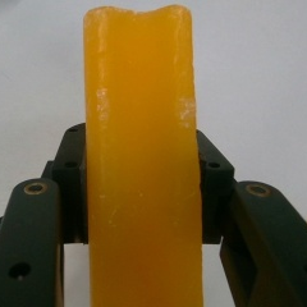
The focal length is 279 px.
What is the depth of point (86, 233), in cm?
8.6
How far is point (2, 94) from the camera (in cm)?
18.3
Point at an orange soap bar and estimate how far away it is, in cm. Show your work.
Pixel: (140, 159)
Edge pixels: (87, 158), (197, 155)
Span in pixels = √((197 - 87)² + (158 - 155)²) = 110 px
True span ≈ 3.3 cm
Distance from the camera = focal length × true span / span in pixels = 279 × 3.3 / 110 = 8.4 cm
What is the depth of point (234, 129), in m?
0.19
